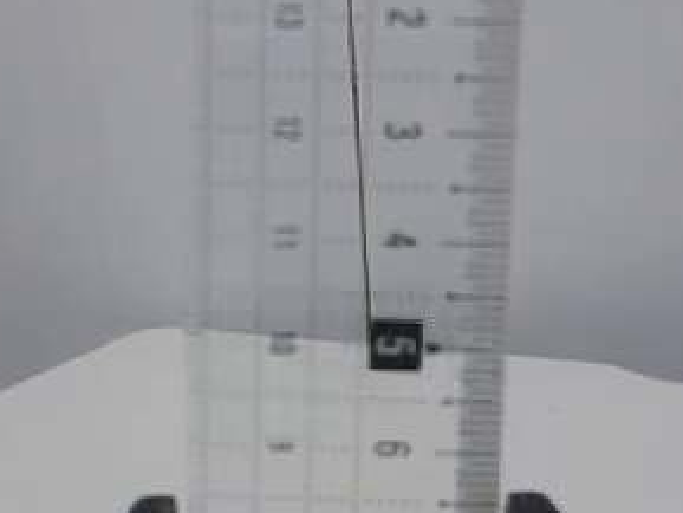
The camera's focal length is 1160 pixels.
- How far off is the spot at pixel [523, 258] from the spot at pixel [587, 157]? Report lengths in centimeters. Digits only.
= 9.9
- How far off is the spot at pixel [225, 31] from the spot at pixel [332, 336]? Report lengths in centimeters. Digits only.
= 3.0
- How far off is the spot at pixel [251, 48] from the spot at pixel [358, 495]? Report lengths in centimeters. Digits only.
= 4.3
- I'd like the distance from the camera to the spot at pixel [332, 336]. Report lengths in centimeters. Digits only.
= 10.8
